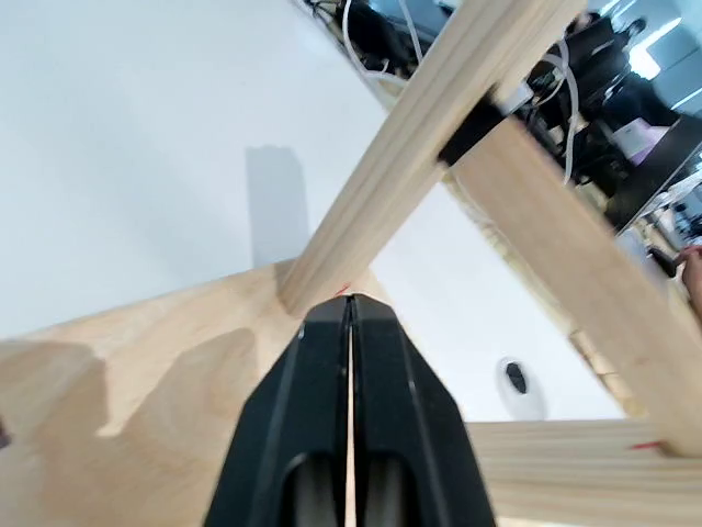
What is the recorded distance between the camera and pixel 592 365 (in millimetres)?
374

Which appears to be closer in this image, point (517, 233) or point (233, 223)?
point (517, 233)

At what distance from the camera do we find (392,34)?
0.405 m

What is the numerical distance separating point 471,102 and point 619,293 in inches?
2.71

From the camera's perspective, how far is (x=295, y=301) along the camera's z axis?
6.84 inches

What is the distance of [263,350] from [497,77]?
0.469ft

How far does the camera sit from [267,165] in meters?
0.228

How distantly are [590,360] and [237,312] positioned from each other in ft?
1.297

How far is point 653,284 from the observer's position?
90 mm

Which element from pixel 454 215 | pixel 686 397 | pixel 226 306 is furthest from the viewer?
pixel 454 215

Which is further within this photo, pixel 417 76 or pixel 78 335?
pixel 78 335

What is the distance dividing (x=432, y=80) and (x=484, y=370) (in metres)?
0.225

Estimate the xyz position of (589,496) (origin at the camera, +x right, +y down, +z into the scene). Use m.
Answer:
(0.076, 0.068, 0.105)

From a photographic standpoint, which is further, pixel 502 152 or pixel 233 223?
pixel 233 223

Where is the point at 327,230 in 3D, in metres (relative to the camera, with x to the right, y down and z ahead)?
(-0.010, -0.023, 0.143)

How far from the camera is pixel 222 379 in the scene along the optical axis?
147 mm

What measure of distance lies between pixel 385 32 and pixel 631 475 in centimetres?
47.0

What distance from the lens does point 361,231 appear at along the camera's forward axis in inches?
5.27

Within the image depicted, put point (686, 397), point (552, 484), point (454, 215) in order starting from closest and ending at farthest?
1. point (686, 397)
2. point (552, 484)
3. point (454, 215)

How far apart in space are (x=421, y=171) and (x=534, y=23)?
49mm

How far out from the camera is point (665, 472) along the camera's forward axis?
9.8cm

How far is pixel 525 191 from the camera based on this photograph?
100mm

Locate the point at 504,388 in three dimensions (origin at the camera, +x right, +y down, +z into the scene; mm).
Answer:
(122, 83, 265)
